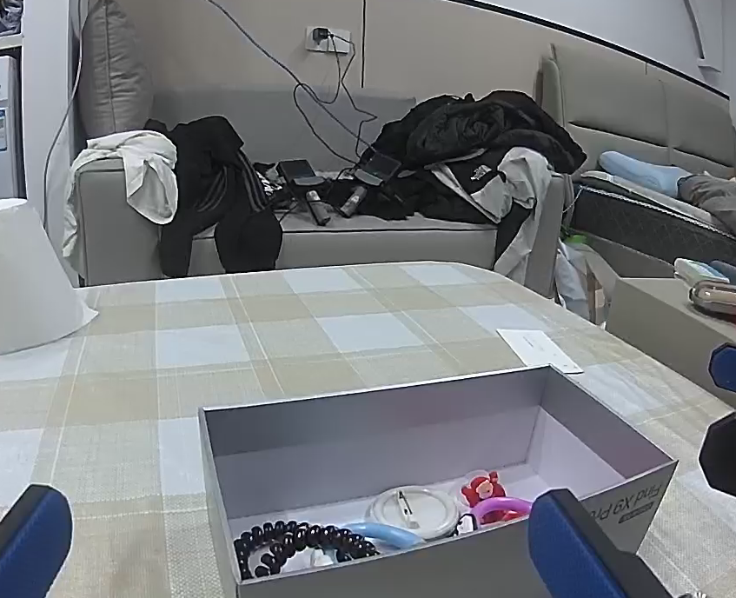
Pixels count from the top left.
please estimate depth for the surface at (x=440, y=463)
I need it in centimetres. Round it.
27 cm
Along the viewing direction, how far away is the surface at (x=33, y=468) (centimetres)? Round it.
24 cm
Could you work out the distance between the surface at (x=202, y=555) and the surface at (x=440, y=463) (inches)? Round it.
5 in
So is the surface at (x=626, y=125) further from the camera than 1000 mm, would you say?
Yes
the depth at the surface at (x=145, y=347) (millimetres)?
404 mm
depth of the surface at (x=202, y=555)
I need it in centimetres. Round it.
21 cm
